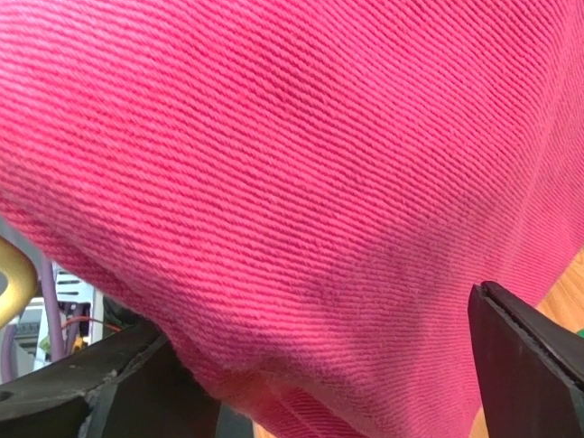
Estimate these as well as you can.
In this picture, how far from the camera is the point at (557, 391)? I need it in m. 0.081m
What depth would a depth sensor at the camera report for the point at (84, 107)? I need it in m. 0.080m
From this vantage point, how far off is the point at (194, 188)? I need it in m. 0.090m
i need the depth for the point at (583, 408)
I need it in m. 0.071m
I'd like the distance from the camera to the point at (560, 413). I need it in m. 0.079m
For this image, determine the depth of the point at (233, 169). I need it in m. 0.093m
